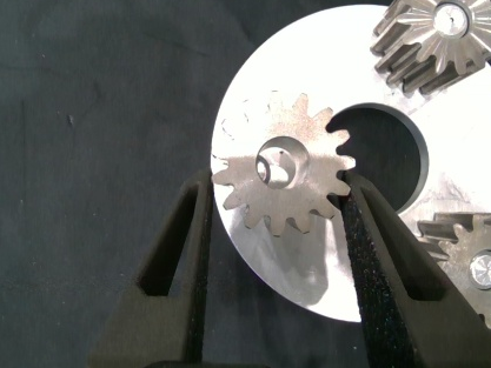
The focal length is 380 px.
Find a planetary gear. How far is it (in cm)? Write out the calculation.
Position in the image: (286, 136)
Opposite edges: (271, 232), (298, 96)
Apparent size = √((298 − 271)² + (232 − 96)²) = 139 px
Physical size ≈ 4.0 cm
Distance = focal length × physical size ÷ apparent size = 380 × 4.0 ÷ 139 = 10.9 cm
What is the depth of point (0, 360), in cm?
16.4
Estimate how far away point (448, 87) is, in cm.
16.5
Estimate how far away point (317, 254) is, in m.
0.165
